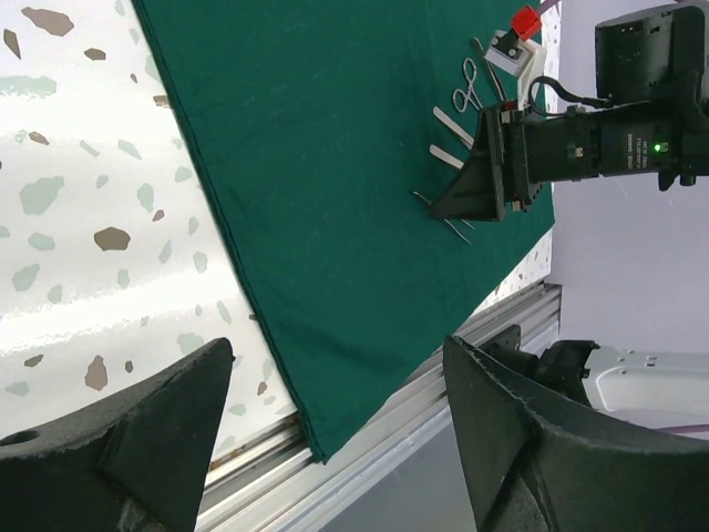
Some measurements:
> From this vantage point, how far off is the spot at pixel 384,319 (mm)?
439 mm
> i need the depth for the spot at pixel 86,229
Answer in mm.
240 mm
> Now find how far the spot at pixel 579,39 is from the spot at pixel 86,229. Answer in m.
0.781 m
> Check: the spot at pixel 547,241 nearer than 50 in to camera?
yes
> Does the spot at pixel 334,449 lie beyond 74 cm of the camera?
no
